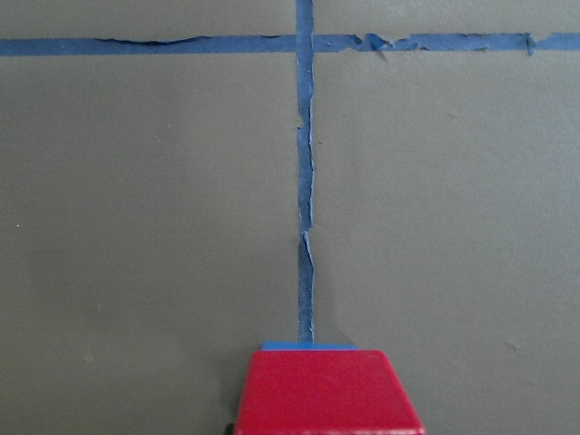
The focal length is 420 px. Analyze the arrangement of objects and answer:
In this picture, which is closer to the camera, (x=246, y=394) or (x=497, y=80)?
(x=246, y=394)

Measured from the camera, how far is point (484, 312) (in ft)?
0.732

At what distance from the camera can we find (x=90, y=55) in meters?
0.235

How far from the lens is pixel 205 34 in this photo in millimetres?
236

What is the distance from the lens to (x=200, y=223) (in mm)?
227

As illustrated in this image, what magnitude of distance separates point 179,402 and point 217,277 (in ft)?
0.221

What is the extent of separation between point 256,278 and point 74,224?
0.103m

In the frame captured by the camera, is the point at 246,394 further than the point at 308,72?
No

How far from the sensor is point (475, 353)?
0.726 ft

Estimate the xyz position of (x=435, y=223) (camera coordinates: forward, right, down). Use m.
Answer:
(0.227, 0.078, 0.002)

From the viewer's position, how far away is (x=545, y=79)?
233mm

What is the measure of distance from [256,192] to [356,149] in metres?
0.060

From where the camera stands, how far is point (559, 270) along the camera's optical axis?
22.5 centimetres

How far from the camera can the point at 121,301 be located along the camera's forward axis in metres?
0.224

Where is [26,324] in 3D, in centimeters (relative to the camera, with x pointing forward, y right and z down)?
(22.3, -14.0, 5.6)

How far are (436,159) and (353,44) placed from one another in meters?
0.079

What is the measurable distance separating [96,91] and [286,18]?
0.113 m

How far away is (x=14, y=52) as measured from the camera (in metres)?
0.235

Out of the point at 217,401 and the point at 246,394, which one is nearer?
the point at 246,394

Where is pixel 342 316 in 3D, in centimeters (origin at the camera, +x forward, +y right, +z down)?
(22.3, 2.7, 5.1)

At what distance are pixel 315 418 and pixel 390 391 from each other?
0.101 ft
